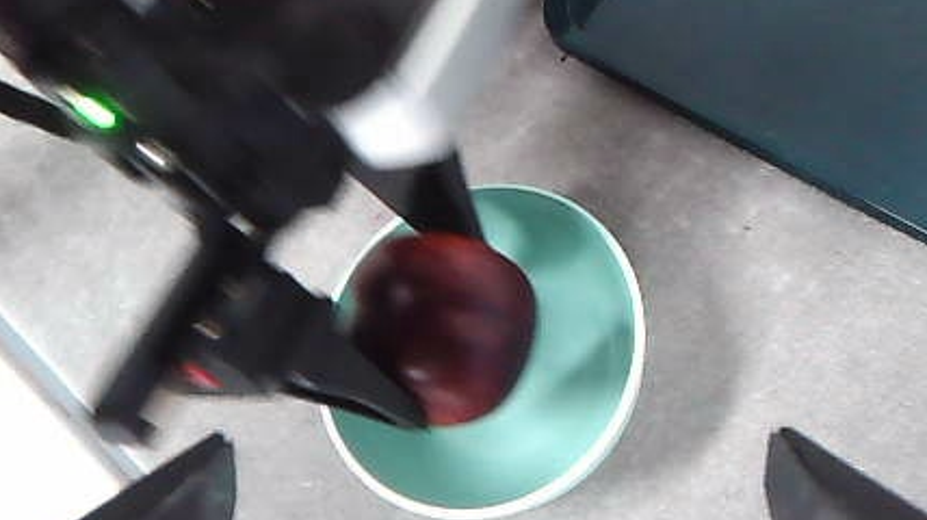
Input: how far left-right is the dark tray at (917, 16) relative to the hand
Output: 16.6 centimeters to the right
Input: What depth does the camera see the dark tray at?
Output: 39.2 centimeters
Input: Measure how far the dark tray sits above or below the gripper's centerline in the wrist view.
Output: 1.0 centimeters up
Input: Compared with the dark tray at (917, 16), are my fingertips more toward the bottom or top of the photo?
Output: bottom
